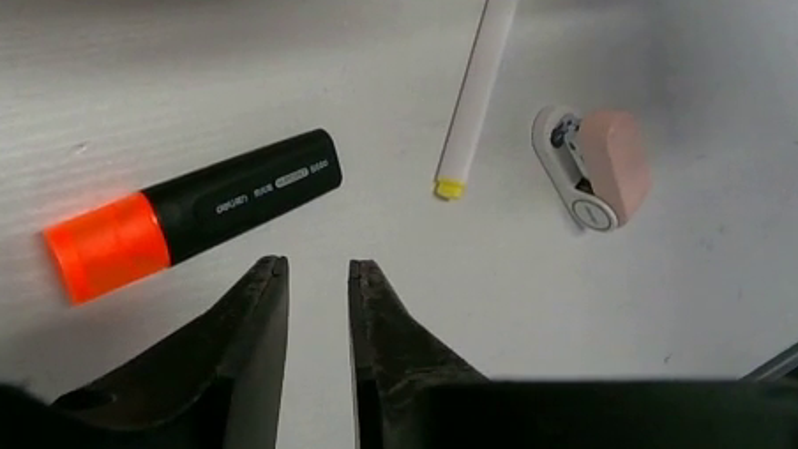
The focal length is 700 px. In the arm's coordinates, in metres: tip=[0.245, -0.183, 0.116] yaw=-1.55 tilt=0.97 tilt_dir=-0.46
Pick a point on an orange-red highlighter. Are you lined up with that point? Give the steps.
Orange-red highlighter: at (140, 234)
Spot straight below the gripper: (171, 230)
Offset right in the picture ≈ -0.010 m
Offset up in the picture ≈ 0.000 m
Picture right, in the arm's axes = (cos(yaw), sin(yaw)) = (cos(-1.55), sin(-1.55)) = (0.021, -1.000)
Picture up, in the arm's axes = (-sin(yaw), cos(yaw)) = (1.000, 0.021)
Move = offset right * picture right + offset up * picture up = -0.010 * (0.021, -1.000) + 0.000 * (1.000, 0.021) = (0.000, 0.010) m
Goal = tip + move = (0.245, -0.183) + (0.000, 0.010) = (0.245, -0.173) m
Distance to move = sqrt(0.000^2 + 0.010^2) = 0.010 m
Lined up (within 0.02 m)? 0.010 < 0.02, so yes
